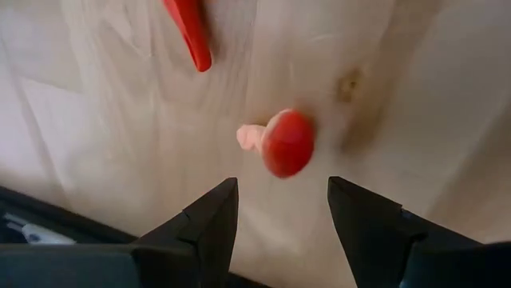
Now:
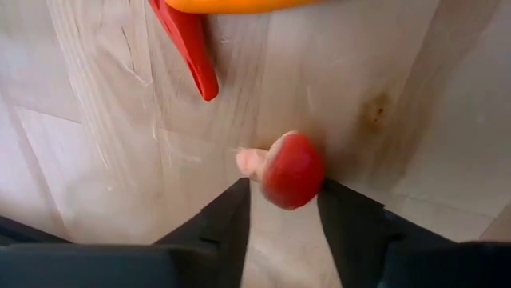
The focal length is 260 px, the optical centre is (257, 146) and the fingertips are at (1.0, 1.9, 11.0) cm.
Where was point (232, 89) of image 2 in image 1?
[224, 62]
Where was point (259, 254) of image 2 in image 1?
[246, 219]
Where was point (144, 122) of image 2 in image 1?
[143, 94]
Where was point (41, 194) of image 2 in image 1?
[41, 161]
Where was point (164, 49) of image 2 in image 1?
[163, 24]
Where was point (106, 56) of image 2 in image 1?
[109, 30]
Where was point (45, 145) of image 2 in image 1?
[48, 114]
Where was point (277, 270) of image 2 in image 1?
[263, 235]
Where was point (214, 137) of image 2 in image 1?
[207, 107]
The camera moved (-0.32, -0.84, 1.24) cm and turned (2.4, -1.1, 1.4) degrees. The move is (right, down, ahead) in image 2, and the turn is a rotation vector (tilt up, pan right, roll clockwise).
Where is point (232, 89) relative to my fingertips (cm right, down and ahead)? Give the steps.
In image 1: (224, 62)
Lens distortion: small
Without the rotation = (224, 62) rotated by (-2.4, 1.1, -1.4) degrees = (228, 75)
Shift in y = 75 − 89 = -14 px
Pixels from centre = 75 − 146 = -71 px
Depth = (focal length × move down − pixels from centre × move ahead) / shift = (260 × (-0.84) − (-71) × 1.24) / (-14) = (-218.4 − (-88.04)) / (-14) = -130.36 / (-14) = 9.3 cm
Right of the camera = (x − centre x) × depth / focal length = (232 − 257) × 9.3 / 260 = -0.9 cm
Down from the camera = (y − centre y) × depth / focal length = (89 − 146) × 9.3 / 260 = -2.0 cm
From the fingertips = (right, down, depth) − fingertips = (-0.9, -2.0, 9.3) − (1.0, 1.9, 11.0) = (-1.9, -3.9, -1.7) cm
Between the fingers? no
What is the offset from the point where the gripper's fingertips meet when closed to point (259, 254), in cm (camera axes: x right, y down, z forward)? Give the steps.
In image 1: (246, 219)
Lens distortion: small
Without the rotation = (246, 219) rotated by (-2.4, 1.1, -1.4) degrees = (253, 231)
Shift in y = 231 − 254 = -23 px
Pixels from centre = 231 − 146 = 85 px
Depth = (focal length × move down − pixels from centre × move ahead) / shift = (260 × (-0.84) − 85 × 1.24) / (-23) = (-218.4 − 105.4) / (-23) = -323.8 / (-23) = 14.1 cm
Right of the camera = (x − centre x) × depth / focal length = (259 − 257) × 14.1 / 260 = 0.1 cm
Down from the camera = (y − centre y) × depth / focal length = (254 − 146) × 14.1 / 260 = 5.9 cm
From the fingertips = (right, down, depth) − fingertips = (0.1, 5.9, 14.1) − (1.0, 1.9, 11.0) = (-0.9, 4.0, 3.1) cm
Between the fingers? no
